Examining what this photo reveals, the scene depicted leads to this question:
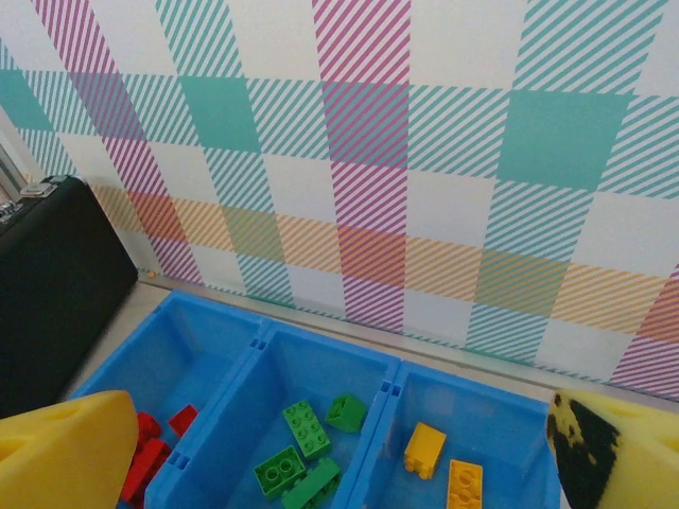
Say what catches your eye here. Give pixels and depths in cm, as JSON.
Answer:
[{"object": "tray", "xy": [260, 351], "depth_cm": 45.3}, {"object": "case", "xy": [54, 286], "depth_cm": 53.4}]

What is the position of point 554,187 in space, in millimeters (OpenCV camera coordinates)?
(206, -65, 389)

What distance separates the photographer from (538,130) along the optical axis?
36.2cm

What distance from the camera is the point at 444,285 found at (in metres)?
0.521

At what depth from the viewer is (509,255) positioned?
456 mm

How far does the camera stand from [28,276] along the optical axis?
1.619ft

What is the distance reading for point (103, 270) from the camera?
625mm

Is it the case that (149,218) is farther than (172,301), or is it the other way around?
(149,218)

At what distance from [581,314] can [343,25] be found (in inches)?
15.67

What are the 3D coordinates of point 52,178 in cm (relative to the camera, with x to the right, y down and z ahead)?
(-39.2, -10.8, 57.4)

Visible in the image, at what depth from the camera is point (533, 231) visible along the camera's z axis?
42.7cm

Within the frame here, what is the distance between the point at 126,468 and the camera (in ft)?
0.300

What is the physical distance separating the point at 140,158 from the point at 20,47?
0.189 meters

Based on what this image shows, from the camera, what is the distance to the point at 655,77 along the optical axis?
0.308m

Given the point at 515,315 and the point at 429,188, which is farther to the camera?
the point at 515,315

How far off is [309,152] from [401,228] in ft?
0.450

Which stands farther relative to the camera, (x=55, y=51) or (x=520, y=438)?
(x=55, y=51)

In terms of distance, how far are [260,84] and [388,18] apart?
15.0 centimetres
